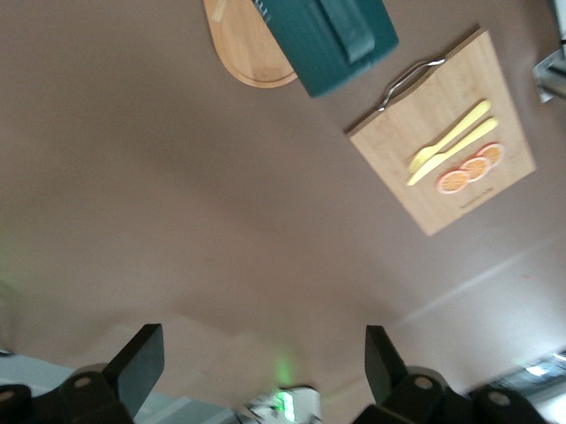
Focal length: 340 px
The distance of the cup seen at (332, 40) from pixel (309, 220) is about 46.7cm.
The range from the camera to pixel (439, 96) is 53.1cm.
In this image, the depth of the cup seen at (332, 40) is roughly 22.1cm.
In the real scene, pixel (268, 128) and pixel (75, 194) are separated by 32.7cm, point to point.
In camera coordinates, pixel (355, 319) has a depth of 93.0cm.
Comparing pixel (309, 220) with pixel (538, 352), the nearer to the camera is pixel (309, 220).
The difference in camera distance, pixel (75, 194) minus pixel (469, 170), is -8.9cm.
